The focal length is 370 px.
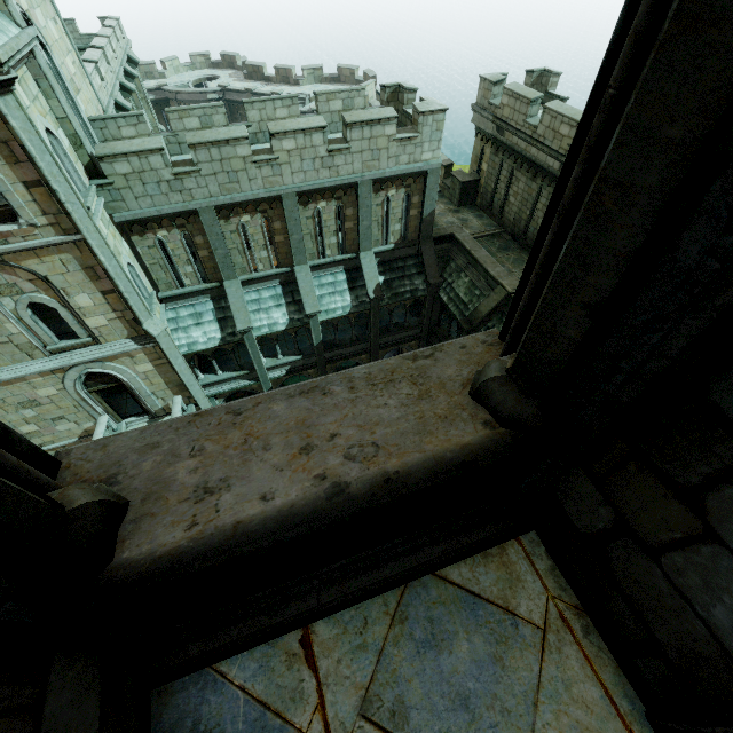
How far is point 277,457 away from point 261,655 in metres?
1.07

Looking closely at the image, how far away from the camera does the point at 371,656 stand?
172 centimetres

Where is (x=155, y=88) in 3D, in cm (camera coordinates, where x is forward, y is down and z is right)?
(3834, -2906, -2211)

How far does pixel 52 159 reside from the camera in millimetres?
9680

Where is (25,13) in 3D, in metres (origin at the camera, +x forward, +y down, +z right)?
(10.77, -10.39, -10.02)

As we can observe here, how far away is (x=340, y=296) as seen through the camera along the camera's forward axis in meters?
18.3

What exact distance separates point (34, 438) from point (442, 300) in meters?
19.9

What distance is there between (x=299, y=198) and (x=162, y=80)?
40430 mm

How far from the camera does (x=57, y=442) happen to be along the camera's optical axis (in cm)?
1666

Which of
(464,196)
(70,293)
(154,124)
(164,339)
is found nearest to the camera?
(70,293)

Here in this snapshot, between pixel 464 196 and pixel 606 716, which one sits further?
pixel 464 196

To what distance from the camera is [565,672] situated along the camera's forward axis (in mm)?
1679

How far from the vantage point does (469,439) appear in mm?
1419

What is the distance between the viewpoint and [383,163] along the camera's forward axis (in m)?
14.9

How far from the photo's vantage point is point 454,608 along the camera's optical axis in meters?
1.84

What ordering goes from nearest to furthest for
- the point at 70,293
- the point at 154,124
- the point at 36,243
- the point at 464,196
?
the point at 36,243 → the point at 70,293 → the point at 464,196 → the point at 154,124

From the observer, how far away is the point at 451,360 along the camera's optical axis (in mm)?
1782

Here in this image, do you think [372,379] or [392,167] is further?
[392,167]

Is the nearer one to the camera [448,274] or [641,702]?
[641,702]

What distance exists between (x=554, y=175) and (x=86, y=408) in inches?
889

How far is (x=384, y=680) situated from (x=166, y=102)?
52.9m

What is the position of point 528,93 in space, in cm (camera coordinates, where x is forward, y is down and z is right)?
(1612, -1202, 713)

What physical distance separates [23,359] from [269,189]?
36.1 ft
